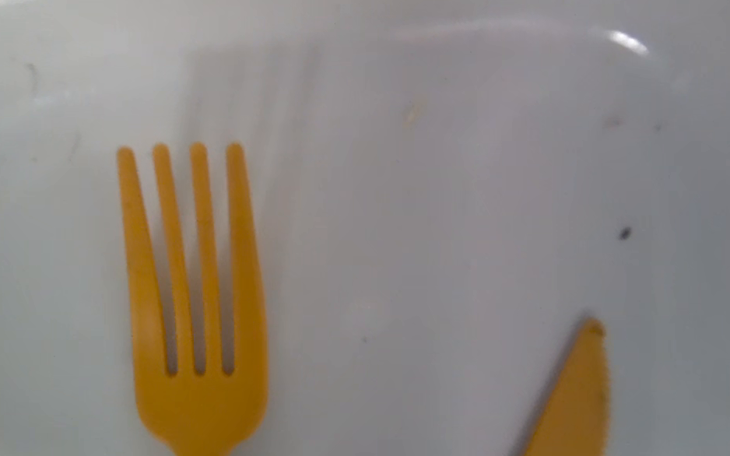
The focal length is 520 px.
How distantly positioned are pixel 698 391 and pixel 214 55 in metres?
0.09

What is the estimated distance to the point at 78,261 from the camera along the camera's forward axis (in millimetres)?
76

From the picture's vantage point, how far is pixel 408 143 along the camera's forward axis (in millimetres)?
88

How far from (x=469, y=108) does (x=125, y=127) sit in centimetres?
5.3

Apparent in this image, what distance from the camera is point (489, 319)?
94 mm

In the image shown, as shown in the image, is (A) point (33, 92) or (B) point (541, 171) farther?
(B) point (541, 171)

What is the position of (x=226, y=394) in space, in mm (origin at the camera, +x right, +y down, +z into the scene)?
(-23, 26, 81)

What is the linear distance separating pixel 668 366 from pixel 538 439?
23 millimetres

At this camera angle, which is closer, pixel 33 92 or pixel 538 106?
pixel 33 92

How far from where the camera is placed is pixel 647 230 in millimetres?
98

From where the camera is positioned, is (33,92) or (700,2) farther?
(700,2)

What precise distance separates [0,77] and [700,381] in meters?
0.12

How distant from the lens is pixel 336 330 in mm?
89

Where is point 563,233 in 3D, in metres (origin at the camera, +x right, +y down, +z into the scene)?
(0.029, 0.002, 0.096)

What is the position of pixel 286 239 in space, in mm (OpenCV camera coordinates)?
(-13, 2, 85)

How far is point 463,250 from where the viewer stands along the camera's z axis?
92 mm

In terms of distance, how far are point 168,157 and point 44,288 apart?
29 mm

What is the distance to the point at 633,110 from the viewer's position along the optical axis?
0.309 ft

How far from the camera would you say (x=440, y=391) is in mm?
94

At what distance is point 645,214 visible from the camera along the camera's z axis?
0.319 feet

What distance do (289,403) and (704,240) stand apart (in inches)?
2.69
